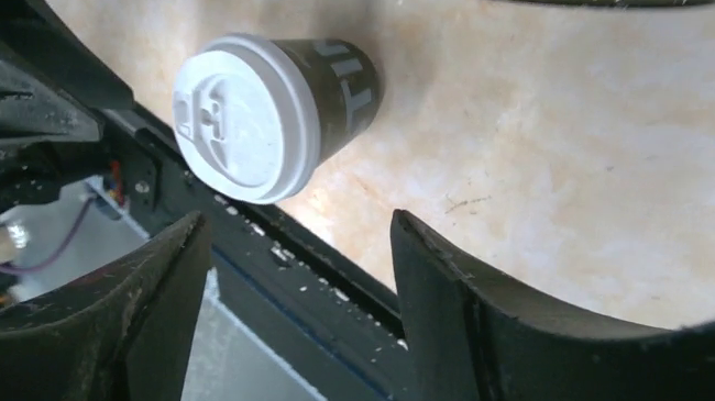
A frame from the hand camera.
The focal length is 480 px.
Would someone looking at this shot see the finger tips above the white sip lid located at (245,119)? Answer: no
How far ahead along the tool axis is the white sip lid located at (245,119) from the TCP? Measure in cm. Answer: 8.2
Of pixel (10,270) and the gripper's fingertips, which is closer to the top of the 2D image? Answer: the gripper's fingertips
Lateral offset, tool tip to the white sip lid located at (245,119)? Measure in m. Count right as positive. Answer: -0.028
